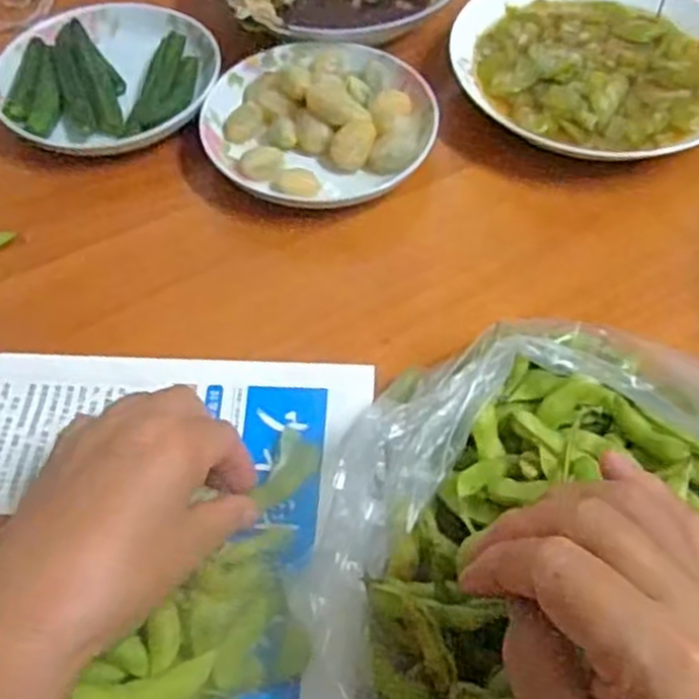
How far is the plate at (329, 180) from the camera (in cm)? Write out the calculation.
Edge pixels: (197, 126), (439, 126)
Real span ≈ 16.2 cm
Span in pixels = 439 - 197 = 242 px
Focal length ≈ 780 px
Depth = focal length * real span / span in pixels = 780 * 16.2 / 242 = 52.2 cm
